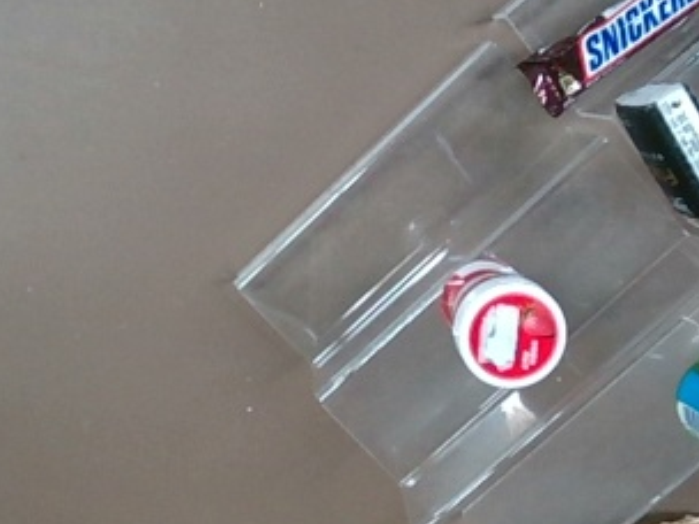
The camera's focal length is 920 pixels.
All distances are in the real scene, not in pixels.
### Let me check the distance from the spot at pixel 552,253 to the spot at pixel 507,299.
21.3 cm

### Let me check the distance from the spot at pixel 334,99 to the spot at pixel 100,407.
26.5 cm

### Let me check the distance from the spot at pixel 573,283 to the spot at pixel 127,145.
31.0 cm

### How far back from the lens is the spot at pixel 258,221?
60.6 cm

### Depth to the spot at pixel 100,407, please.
62.4 cm

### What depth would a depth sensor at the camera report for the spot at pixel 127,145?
59.7 cm

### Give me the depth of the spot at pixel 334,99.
59.5 cm

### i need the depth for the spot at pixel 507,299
41.0 cm

